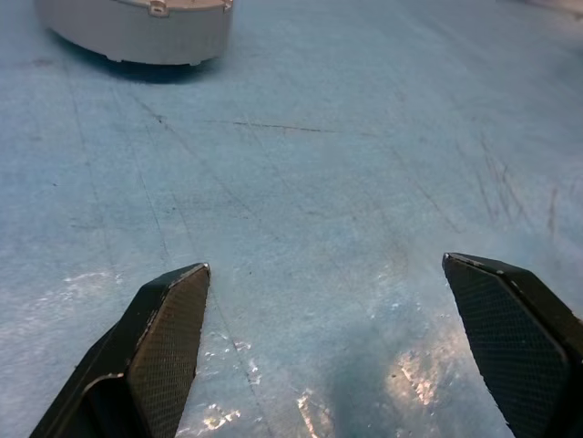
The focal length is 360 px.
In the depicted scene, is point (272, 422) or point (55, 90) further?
point (55, 90)

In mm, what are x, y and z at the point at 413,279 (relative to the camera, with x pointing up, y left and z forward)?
(-22, -46, 137)

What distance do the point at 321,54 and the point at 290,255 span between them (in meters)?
0.16

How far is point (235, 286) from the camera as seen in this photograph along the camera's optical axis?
11.2cm

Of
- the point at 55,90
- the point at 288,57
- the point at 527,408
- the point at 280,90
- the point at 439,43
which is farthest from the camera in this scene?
the point at 439,43

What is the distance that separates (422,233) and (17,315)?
14.3 cm

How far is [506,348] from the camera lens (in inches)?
2.99

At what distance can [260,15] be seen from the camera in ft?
0.79

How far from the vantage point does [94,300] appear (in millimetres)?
97

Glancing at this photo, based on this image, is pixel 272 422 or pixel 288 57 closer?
pixel 272 422

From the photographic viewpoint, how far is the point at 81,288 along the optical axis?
0.323ft

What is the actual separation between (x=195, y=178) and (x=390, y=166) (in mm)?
96

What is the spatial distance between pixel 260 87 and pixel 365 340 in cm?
13.6

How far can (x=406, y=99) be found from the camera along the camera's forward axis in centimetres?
23.2

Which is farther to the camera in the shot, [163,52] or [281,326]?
[163,52]

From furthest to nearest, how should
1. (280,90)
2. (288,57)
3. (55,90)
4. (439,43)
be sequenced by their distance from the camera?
1. (439,43)
2. (288,57)
3. (280,90)
4. (55,90)

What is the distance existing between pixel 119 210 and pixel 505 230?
6.79 inches

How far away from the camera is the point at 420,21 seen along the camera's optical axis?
340 millimetres

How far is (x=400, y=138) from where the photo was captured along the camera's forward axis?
0.20 m

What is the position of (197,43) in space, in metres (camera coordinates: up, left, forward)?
(0.080, 0.042, 0.160)

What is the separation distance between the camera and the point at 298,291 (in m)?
0.12

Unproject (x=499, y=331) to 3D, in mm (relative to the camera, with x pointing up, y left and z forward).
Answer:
(-24, -45, 78)

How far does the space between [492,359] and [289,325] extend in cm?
5.5
